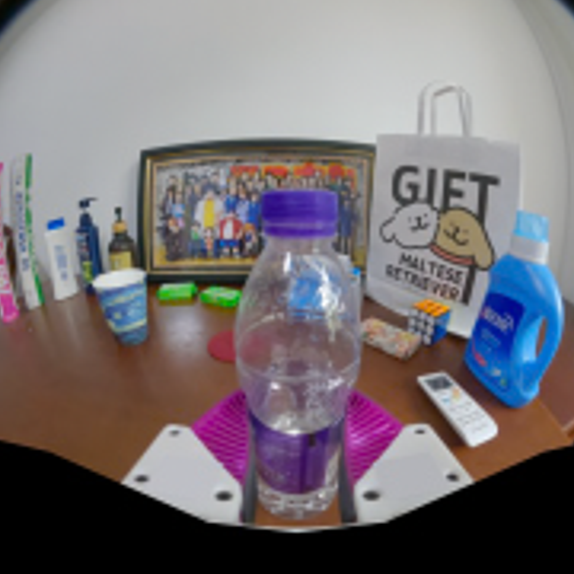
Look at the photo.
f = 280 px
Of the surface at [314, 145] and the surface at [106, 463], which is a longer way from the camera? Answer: the surface at [314, 145]
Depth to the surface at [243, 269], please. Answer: approx. 65.8 cm
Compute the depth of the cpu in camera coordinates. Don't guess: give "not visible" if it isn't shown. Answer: not visible
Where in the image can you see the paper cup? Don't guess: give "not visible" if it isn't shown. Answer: [122, 304]
